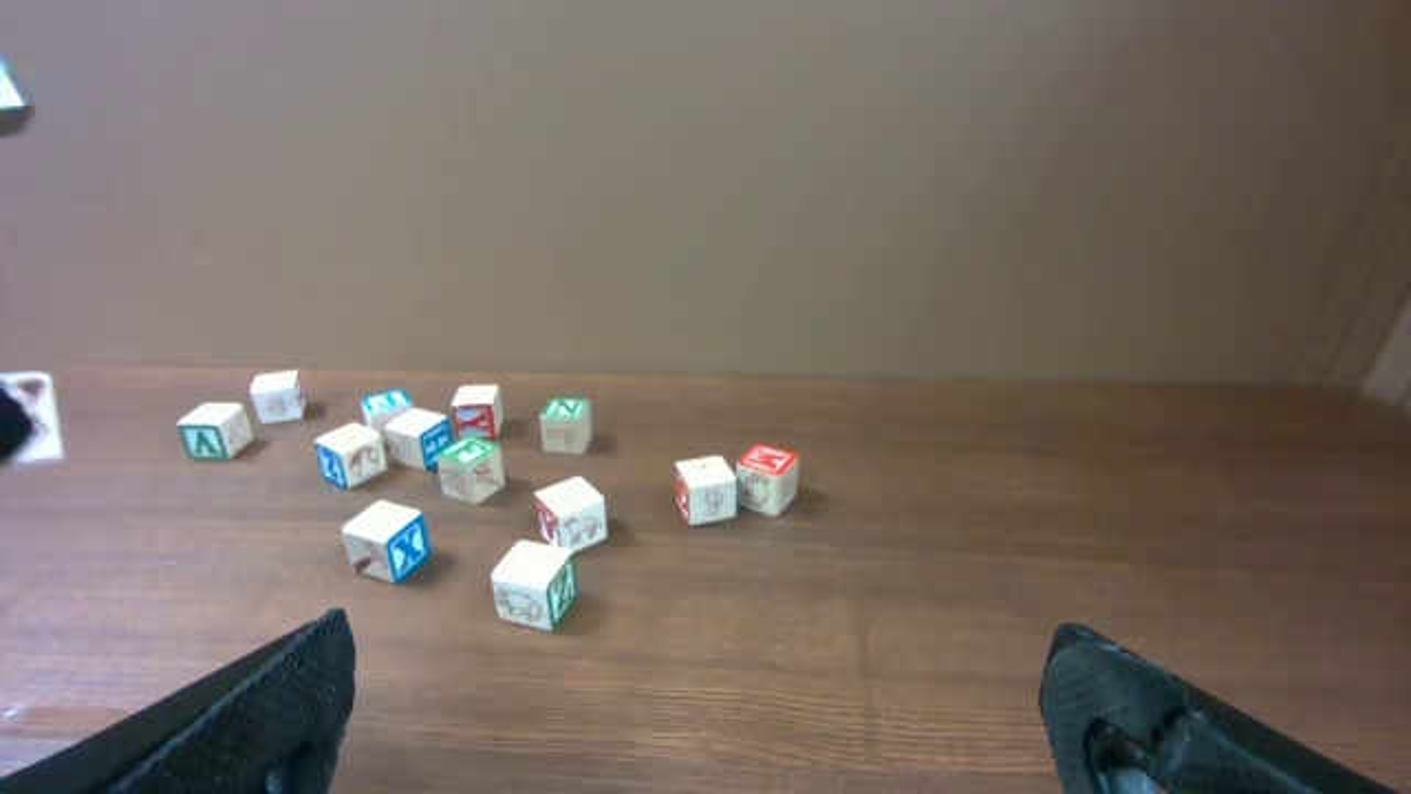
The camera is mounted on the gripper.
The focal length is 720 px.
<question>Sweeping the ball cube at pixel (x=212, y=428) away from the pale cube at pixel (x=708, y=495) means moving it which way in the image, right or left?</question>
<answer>left</answer>
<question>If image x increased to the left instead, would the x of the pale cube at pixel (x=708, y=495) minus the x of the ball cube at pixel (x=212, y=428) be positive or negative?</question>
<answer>negative</answer>
